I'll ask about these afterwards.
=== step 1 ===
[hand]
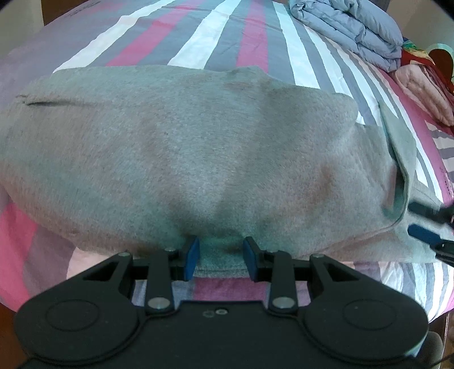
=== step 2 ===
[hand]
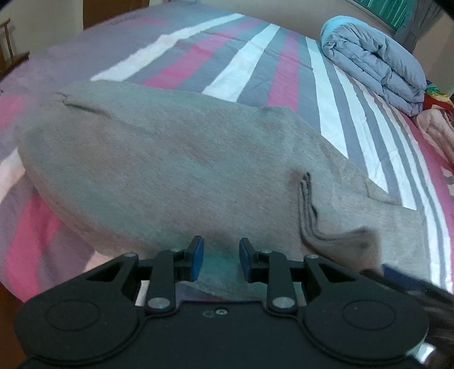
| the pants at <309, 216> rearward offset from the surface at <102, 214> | 3.7 cm |
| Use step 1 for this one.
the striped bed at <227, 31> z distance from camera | 35.4 cm |
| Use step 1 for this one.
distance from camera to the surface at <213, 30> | 34.6 cm |
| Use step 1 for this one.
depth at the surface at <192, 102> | 18.8 cm |
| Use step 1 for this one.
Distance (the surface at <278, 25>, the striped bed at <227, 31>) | 24.2 cm |
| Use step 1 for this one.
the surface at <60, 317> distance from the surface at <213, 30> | 48.4 cm |
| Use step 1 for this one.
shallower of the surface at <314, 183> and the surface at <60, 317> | The surface at <60, 317> |
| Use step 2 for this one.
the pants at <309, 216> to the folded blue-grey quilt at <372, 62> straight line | 84.3 cm |
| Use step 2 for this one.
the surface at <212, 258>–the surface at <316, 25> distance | 161.9 cm |
